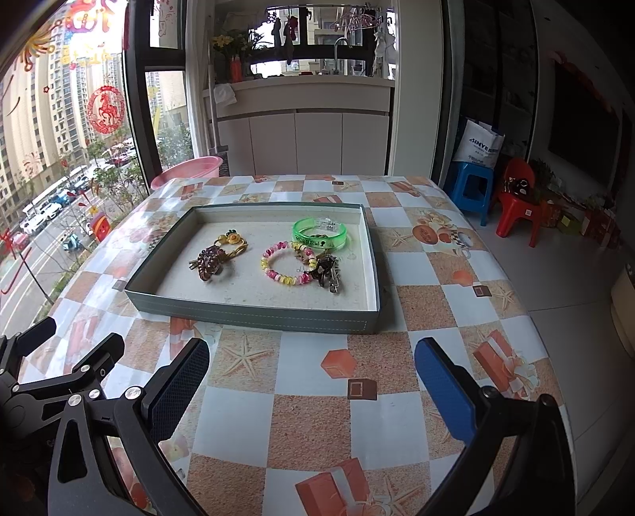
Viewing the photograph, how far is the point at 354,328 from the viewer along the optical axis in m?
0.225

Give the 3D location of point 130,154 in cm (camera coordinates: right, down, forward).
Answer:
(-92.9, -60.0, 89.1)

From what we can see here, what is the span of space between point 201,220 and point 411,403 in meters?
0.414

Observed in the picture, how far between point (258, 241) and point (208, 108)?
4.714 ft

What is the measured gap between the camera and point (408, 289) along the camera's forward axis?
0.275 meters

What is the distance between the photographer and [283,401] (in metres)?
0.184

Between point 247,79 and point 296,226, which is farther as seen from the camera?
point 247,79

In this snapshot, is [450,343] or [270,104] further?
[270,104]

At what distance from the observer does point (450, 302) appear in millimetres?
256

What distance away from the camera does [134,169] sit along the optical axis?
0.952 metres

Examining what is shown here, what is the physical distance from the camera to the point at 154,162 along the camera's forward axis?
102.2 cm

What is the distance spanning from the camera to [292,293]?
27.2 cm

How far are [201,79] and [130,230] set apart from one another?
4.443 feet

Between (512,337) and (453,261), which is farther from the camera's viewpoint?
(453,261)

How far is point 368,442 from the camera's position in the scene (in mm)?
154

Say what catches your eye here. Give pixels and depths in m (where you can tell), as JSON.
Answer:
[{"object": "blue stool", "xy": [473, 191], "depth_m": 1.398}, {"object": "shallow grey-green tray", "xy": [254, 312], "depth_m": 0.220}, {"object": "dark hair clip", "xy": [328, 271], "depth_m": 0.288}, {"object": "pink basin", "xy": [186, 170], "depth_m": 1.158}, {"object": "brown coiled hair tie", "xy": [210, 264]}, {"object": "green bangle", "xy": [320, 234]}]

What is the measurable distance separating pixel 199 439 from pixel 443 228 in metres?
0.438

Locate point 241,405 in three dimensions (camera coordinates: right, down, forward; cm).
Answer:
(-5.9, 11.5, 18.0)
